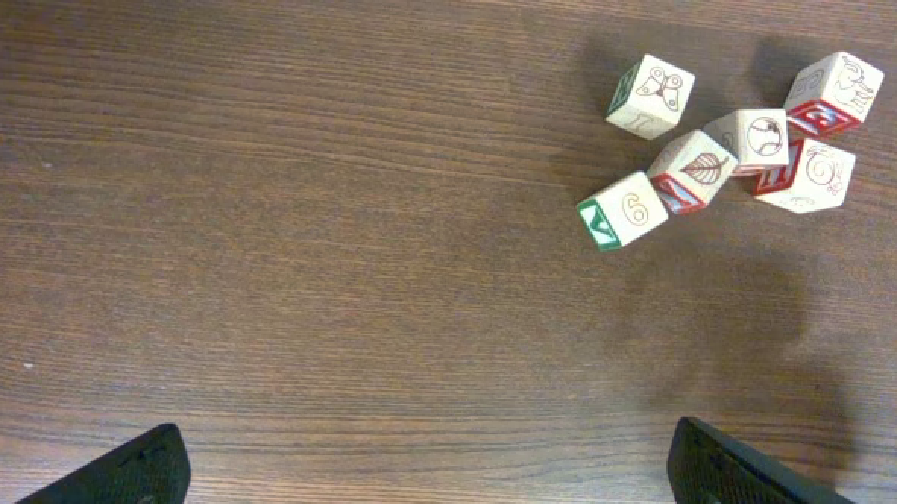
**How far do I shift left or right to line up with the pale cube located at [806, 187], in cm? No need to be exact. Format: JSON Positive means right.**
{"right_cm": 20}

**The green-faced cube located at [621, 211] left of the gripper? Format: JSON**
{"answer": false}

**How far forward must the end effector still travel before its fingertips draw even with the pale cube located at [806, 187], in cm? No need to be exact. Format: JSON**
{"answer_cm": 19}

